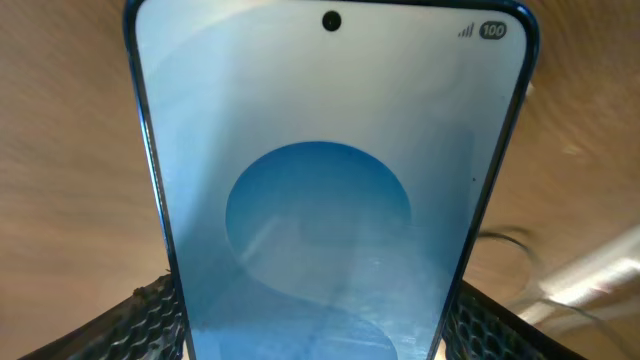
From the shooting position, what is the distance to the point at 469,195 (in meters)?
0.072

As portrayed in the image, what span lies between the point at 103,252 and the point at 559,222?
38.5 centimetres

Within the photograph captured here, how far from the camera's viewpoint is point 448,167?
69 mm

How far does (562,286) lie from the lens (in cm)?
43.6

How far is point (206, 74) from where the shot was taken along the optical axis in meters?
0.063

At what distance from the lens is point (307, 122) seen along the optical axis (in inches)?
2.61

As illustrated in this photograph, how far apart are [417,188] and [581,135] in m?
0.232

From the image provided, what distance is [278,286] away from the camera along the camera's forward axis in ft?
0.281

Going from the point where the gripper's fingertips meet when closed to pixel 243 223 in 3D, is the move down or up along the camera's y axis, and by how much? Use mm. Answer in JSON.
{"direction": "up", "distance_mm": 23}

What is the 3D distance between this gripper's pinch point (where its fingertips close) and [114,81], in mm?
115

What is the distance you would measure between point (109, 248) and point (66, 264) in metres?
0.028

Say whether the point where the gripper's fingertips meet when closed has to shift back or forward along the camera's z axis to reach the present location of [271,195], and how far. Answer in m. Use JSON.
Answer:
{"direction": "back", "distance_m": 0.021}

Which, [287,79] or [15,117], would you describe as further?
[15,117]

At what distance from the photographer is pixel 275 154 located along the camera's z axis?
70mm

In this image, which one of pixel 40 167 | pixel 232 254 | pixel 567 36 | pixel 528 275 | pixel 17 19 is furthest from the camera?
pixel 528 275

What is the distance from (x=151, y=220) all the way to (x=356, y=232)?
148 millimetres

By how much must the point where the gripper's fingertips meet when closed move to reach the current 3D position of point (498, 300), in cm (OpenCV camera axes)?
(23.9, 12.7, 33.7)

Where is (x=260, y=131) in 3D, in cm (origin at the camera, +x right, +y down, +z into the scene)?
(-1.3, -1.0, 6.8)

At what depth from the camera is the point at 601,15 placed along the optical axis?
166 millimetres

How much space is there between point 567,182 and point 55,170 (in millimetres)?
350

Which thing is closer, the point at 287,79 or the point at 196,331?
the point at 287,79

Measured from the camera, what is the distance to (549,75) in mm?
184

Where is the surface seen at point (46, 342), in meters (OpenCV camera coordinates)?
(-0.202, 0.119, 0.237)

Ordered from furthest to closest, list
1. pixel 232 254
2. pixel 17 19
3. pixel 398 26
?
pixel 17 19 → pixel 232 254 → pixel 398 26

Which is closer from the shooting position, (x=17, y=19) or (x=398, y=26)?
(x=398, y=26)

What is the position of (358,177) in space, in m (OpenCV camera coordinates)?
(0.008, -0.001, 0.072)

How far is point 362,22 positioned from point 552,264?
451mm
